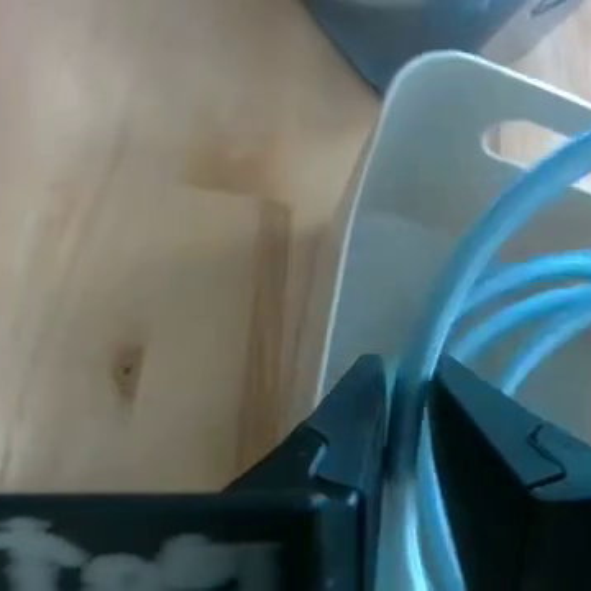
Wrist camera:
Does the TCP fall short of the bin at (403, 215) after 2.3 inches along its heading? Return a boolean.
true
Is the gripper lined up with the bin at (403, 215) to within 1 inch? Return a boolean.
true
